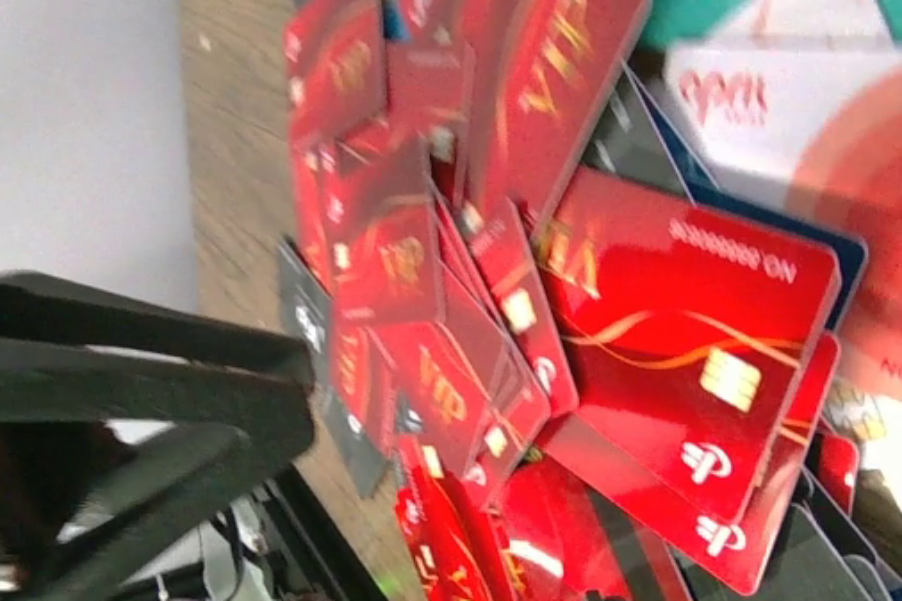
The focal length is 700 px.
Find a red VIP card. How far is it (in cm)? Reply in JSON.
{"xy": [692, 309], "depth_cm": 13.5}
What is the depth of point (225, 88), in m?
0.37
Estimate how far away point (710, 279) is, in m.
0.13
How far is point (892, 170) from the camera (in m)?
0.11
